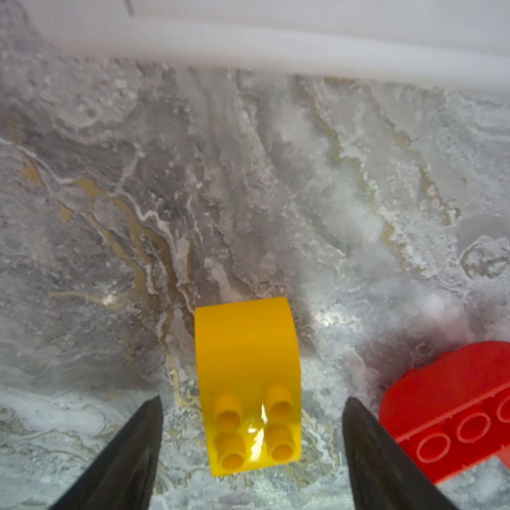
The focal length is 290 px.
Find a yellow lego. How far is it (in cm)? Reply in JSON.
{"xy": [248, 362], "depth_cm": 8.8}
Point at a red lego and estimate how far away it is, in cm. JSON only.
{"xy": [489, 402], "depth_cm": 10.6}
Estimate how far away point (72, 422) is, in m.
0.106
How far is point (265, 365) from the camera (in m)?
0.088
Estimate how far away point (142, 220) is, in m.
0.087
